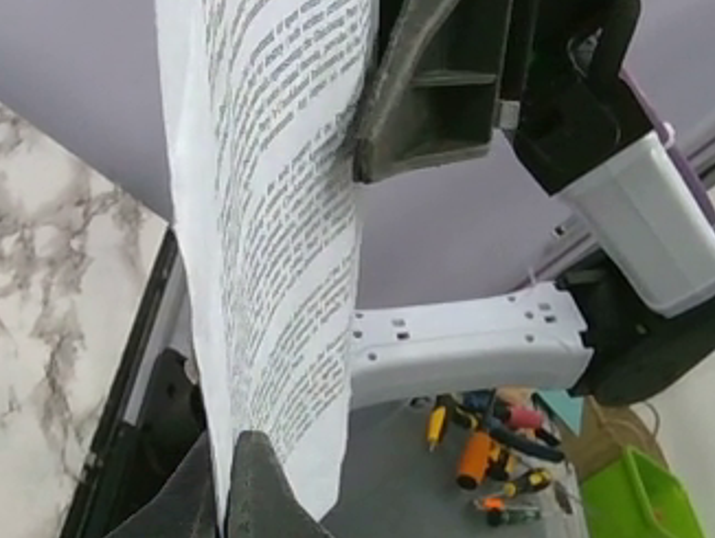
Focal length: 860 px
Input: From the camera's point of view, is the spot at (676, 126) more than 300 mm away?
A: Yes B: No
Output: A: Yes
Input: What's nearer the camera in this picture, the spot at (617, 189) or the spot at (23, 42)?
A: the spot at (617, 189) B: the spot at (23, 42)
Output: A: the spot at (617, 189)
Input: Which has the lower depth value, the spot at (20, 525) or the spot at (617, 510)?
A: the spot at (617, 510) B: the spot at (20, 525)
Output: B: the spot at (20, 525)
